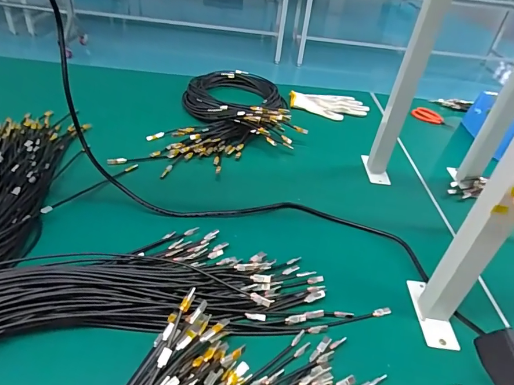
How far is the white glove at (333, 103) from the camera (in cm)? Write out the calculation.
Opposite edges: (289, 102), (369, 110)
Real size ≈ 20.7 cm
Size in pixels = √((369 - 289)² + (110 - 102)²) = 80 px
Focal length ≈ 370 px
Distance = focal length × real size / size in pixels = 370 × 20.7 / 80 = 95.7 cm
